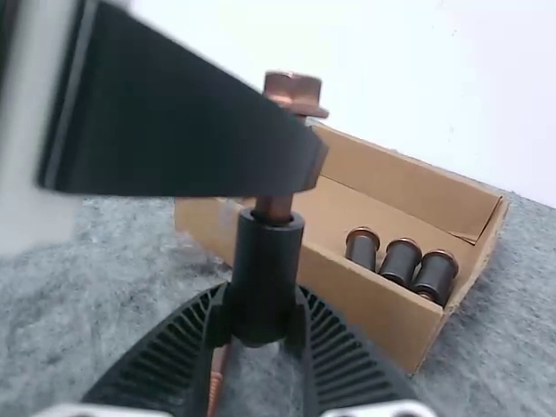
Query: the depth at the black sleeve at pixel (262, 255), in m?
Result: about 0.106 metres
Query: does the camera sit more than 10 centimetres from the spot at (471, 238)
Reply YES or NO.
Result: YES
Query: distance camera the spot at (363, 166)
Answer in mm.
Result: about 310 millimetres
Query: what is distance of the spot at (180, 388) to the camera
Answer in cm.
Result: about 7.9 centimetres
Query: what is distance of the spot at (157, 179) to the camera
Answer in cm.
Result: about 6.2 centimetres
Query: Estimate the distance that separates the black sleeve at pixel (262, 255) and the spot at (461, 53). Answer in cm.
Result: about 35.9 centimetres
